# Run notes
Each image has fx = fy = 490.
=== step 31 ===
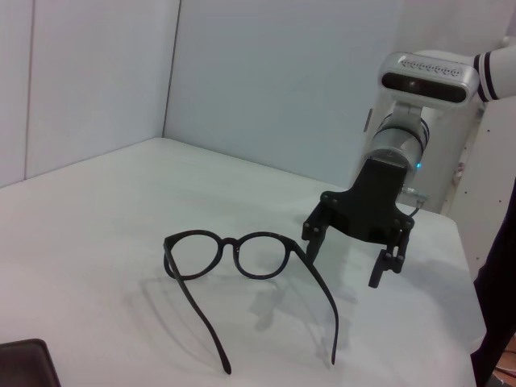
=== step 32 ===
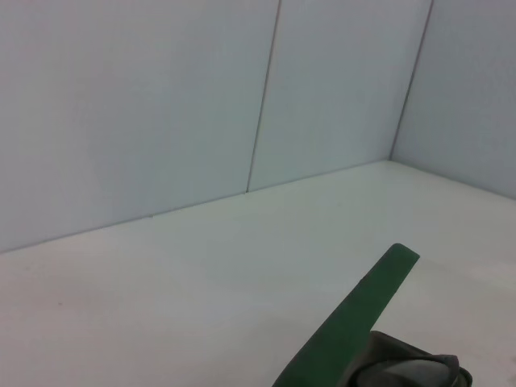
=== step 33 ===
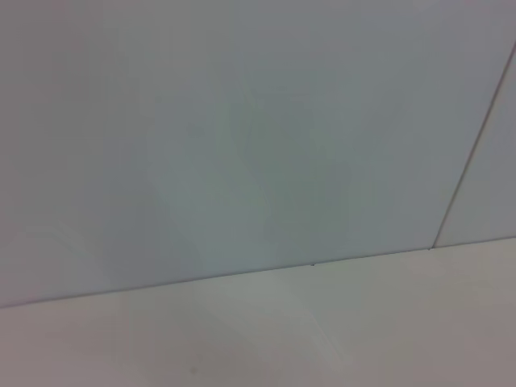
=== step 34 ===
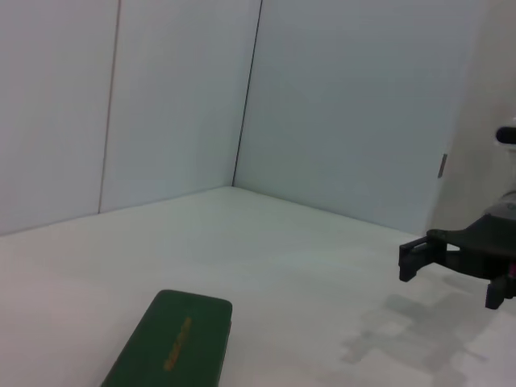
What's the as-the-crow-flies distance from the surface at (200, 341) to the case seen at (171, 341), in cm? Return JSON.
{"result_cm": 2.2}
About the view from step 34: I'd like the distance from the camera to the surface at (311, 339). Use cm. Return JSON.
{"result_cm": 44.3}
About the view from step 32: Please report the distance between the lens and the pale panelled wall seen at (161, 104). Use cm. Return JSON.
{"result_cm": 41.6}
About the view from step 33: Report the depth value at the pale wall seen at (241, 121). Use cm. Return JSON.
{"result_cm": 30.5}
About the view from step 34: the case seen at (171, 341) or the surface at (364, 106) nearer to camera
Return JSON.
{"result": "case seen at (171, 341)"}
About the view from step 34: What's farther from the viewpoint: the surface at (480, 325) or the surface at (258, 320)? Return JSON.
{"result": "surface at (480, 325)"}
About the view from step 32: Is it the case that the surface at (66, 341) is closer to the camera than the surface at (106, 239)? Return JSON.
{"result": true}
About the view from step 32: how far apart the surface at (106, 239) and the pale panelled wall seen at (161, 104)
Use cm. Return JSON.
{"result_cm": 12.1}
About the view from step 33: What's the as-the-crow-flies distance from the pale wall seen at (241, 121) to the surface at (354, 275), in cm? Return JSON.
{"result_cm": 17.6}
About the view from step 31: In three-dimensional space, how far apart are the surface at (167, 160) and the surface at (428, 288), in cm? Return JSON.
{"result_cm": 49.0}
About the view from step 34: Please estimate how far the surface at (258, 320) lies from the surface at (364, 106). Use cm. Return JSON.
{"result_cm": 54.0}
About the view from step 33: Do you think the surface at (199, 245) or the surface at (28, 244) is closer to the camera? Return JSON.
{"result": "surface at (28, 244)"}
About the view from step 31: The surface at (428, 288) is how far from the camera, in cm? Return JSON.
{"result_cm": 60.1}
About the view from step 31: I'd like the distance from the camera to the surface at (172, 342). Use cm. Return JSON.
{"result_cm": 41.0}
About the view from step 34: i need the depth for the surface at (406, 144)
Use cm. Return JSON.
{"result_cm": 86.1}
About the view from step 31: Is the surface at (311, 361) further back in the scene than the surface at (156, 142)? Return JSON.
{"result": false}
